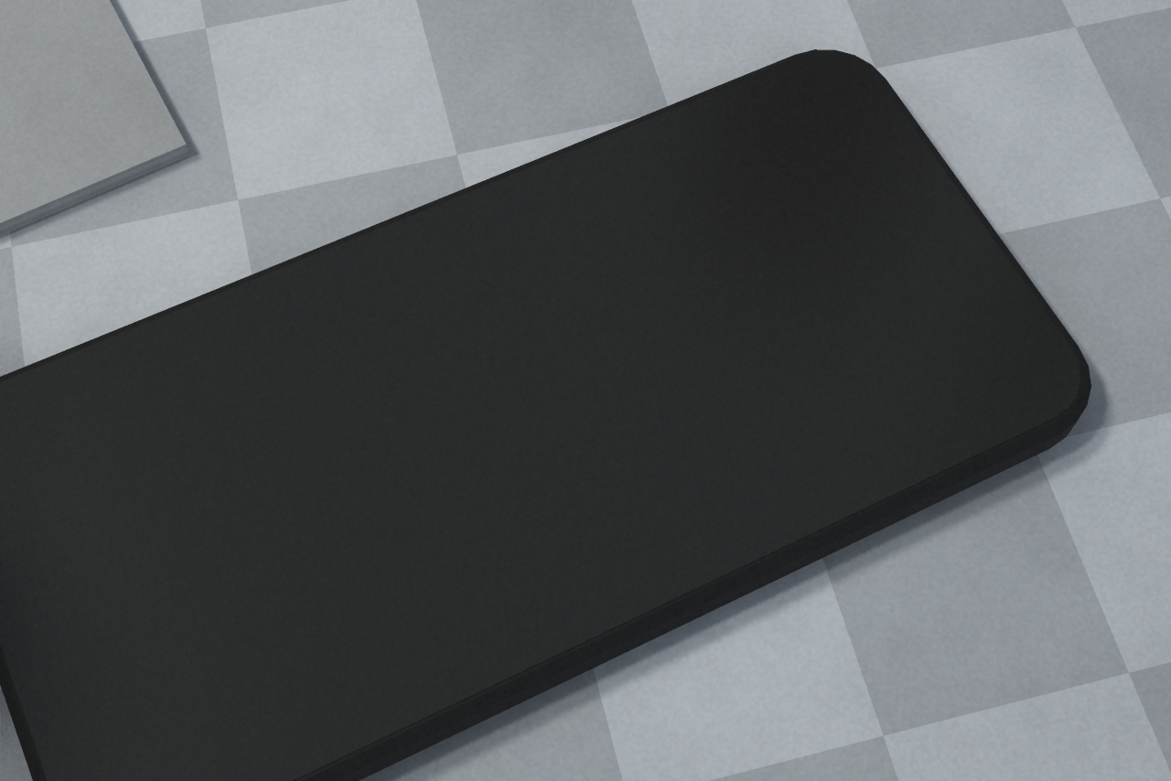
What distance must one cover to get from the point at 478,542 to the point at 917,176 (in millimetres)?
90

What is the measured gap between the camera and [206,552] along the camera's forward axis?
22.1 cm

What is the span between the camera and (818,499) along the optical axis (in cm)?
22.5

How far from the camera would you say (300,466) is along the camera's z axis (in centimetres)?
22.7

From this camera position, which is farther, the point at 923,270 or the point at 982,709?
the point at 923,270

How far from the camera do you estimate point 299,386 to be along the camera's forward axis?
0.23 m

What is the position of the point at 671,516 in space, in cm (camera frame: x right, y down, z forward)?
(1.2, 1.8, 22.4)

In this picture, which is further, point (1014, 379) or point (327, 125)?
point (327, 125)

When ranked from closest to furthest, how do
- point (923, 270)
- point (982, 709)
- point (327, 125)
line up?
1. point (982, 709)
2. point (923, 270)
3. point (327, 125)

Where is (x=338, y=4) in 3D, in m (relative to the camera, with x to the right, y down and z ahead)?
(-0.042, -0.066, 0.275)

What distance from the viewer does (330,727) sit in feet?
0.69

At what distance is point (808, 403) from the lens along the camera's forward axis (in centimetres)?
23.2

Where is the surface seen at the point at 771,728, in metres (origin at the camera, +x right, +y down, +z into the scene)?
(0.025, 0.046, 0.219)

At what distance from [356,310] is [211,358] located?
0.02 metres

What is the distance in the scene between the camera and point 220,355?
0.771ft

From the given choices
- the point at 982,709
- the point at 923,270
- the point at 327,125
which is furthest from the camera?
the point at 327,125

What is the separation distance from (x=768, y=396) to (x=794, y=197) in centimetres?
3.5

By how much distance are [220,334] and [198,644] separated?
0.05 m

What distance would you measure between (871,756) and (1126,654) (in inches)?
1.56

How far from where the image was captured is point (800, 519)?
0.734ft

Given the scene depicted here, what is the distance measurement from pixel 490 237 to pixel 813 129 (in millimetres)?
54

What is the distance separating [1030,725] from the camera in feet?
0.72

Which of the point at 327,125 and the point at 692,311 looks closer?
the point at 692,311
